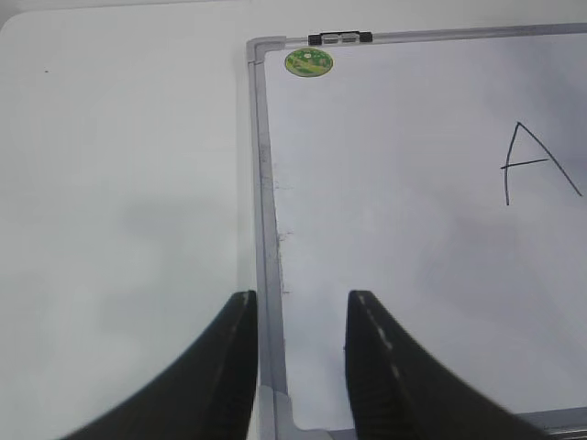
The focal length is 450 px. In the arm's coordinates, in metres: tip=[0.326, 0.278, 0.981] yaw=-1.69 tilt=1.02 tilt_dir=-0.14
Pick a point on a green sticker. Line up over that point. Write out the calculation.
Green sticker: at (310, 63)
Going straight down, the gripper lands: below the image
Error right in the image ≈ 0.021 m
Error up in the image ≈ 0.399 m
Image right, in the arm's axes = (cos(yaw), sin(yaw)) = (cos(-1.69), sin(-1.69)) = (-0.119, -0.993)
Image up, in the arm's axes = (-sin(yaw), cos(yaw)) = (0.993, -0.119)
Move = error right × image right + error up × image up = 0.021 × (-0.119, -0.993) + 0.399 × (0.993, -0.119) = (0.394, -0.068) m
Goal = tip + move = (0.326, 0.278) + (0.394, -0.068) = (0.720, 0.210) m
Length of the move = √(0.394² + (-0.068)²) = 0.400 m
Lined up to begin with (within 0.02 m)? 0.400 ≥ 0.02, so no
